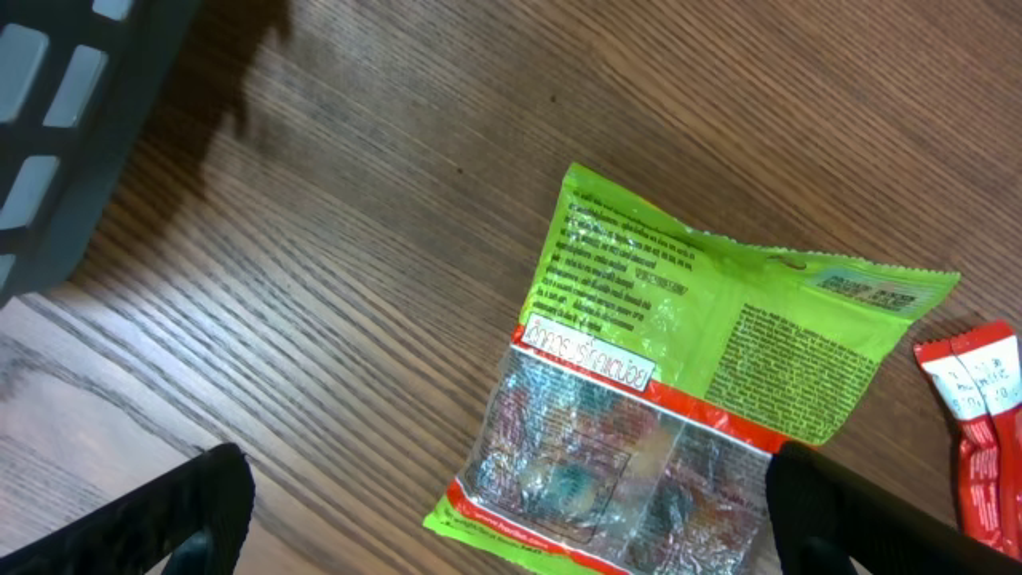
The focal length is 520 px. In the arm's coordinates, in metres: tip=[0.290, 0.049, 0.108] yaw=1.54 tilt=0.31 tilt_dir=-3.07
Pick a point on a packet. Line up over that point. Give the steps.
Packet: at (700, 342)
Where the gripper would land: (520, 337)
Gap right in the picture ≈ 0.065 m
Gap up in the picture ≈ 0.002 m
Picture right, in the arm's axes = (cos(yaw), sin(yaw)) = (cos(1.54), sin(1.54)) = (0.031, 1.000)
Picture up, in the arm's axes = (-sin(yaw), cos(yaw)) = (-1.000, 0.031)
Move = gap right * picture right + gap up * picture up = 0.065 * (0.031, 1.000) + 0.002 * (-1.000, 0.031) = (0.000, 0.065) m
Goal = tip + move = (0.290, 0.049) + (0.000, 0.065) = (0.290, 0.114) m
Length of the move = sqrt(0.000^2 + 0.065^2) = 0.065 m
Lined up before the move (within 0.02 m)? 0.065 >= 0.02, so no
